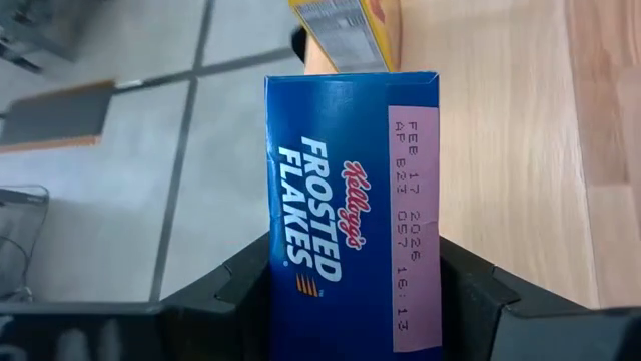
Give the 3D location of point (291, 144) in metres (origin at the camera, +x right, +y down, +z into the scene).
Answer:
(-0.007, -0.009, 0.074)

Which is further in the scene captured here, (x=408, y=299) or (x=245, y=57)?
(x=245, y=57)

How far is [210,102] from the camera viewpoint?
1.812m

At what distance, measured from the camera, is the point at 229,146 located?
5.480 feet

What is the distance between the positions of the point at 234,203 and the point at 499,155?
1468 millimetres

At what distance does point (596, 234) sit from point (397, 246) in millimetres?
323

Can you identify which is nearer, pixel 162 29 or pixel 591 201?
pixel 591 201

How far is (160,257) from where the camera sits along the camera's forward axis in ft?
5.538

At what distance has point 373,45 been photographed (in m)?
0.207

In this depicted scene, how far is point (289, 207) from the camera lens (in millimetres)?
74

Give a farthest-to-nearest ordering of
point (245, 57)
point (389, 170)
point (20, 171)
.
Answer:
point (20, 171) → point (245, 57) → point (389, 170)

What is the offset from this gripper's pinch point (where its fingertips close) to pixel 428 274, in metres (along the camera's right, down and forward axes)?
(0.014, 0.002, -0.035)

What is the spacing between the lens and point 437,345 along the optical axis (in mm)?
76

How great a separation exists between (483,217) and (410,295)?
0.501 feet

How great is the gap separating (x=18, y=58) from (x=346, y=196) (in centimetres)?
386.6

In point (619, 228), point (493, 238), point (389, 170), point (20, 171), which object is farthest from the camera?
point (20, 171)

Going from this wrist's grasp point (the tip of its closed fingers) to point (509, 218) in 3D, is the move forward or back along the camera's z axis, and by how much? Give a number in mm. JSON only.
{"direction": "forward", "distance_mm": 87}

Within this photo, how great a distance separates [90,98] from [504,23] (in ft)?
9.350

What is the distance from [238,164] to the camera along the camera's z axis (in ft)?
5.297

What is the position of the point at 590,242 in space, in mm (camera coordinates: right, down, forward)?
(149, 33, 179)

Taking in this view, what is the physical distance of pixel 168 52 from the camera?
2.098 metres

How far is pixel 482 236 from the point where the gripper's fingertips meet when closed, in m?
0.128

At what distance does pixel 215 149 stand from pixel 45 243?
1483 mm

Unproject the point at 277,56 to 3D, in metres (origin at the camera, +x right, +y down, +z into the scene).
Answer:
(-0.232, -0.657, 1.685)

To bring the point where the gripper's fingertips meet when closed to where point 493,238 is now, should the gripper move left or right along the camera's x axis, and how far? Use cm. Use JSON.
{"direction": "right", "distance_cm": 9.5}

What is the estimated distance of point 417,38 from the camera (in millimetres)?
253

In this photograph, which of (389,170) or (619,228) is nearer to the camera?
(389,170)
